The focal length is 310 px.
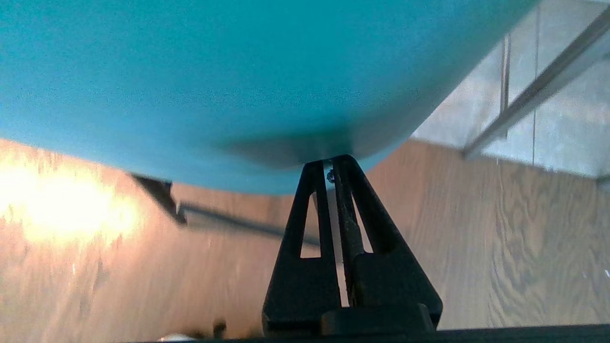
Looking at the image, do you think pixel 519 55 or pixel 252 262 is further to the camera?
pixel 519 55

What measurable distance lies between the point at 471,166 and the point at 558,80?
1.144ft

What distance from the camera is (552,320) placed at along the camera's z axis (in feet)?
2.31

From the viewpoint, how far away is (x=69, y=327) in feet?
2.41

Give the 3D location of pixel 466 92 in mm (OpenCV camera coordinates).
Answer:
(471, -233, 894)

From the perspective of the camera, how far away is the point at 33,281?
772mm

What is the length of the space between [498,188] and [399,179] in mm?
259

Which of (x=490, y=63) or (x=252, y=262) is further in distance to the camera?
(x=490, y=63)

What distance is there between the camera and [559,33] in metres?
0.95

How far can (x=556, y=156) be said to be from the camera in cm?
82.3

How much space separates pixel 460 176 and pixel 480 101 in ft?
0.81

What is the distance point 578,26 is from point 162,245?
4.567 feet

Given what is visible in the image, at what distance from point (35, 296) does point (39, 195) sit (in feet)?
0.88

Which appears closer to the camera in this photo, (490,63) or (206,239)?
(206,239)

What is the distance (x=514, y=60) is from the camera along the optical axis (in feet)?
3.03

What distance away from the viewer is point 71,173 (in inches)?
33.93

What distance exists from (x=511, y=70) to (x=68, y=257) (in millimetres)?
1344

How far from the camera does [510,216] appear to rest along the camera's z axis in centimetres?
77.8

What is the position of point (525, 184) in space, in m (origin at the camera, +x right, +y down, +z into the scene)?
(0.580, 0.033, 0.802)

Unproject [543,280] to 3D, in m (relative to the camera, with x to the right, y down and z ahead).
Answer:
(0.570, 0.260, 0.728)

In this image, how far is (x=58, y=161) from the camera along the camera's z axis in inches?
34.40
